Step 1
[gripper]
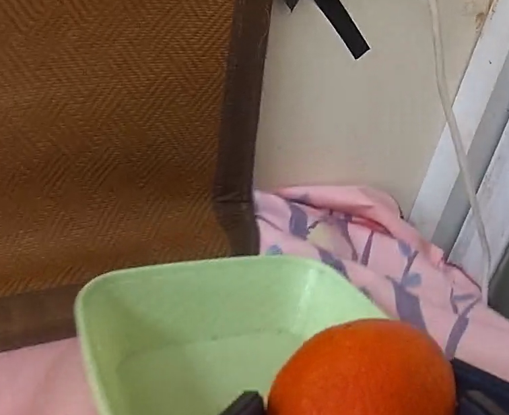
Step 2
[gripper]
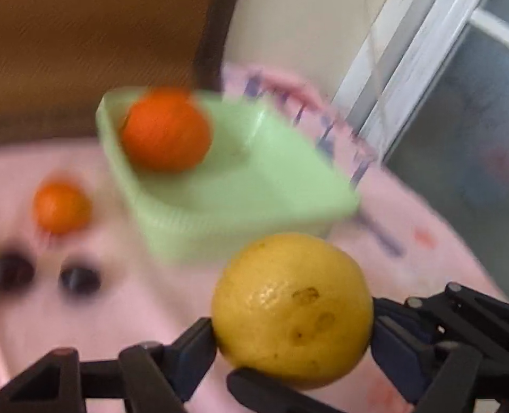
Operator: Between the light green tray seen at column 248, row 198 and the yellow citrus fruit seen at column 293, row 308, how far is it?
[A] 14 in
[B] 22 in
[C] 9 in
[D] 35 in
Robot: [C]
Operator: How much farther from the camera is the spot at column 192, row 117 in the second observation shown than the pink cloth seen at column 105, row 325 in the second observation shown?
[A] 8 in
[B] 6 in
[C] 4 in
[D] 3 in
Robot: [C]
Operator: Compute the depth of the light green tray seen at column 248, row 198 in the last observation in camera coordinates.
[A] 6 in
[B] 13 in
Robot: [B]
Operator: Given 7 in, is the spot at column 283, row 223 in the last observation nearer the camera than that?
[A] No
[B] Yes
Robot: [A]
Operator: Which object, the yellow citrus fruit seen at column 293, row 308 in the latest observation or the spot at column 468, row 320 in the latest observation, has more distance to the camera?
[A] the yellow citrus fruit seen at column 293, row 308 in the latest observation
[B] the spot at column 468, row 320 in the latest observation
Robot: [B]
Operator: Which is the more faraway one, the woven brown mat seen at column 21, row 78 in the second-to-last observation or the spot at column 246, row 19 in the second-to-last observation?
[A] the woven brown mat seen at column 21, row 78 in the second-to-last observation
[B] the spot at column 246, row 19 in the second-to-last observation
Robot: [B]
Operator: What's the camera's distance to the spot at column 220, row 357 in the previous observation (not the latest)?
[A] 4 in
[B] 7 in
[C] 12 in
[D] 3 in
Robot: [C]
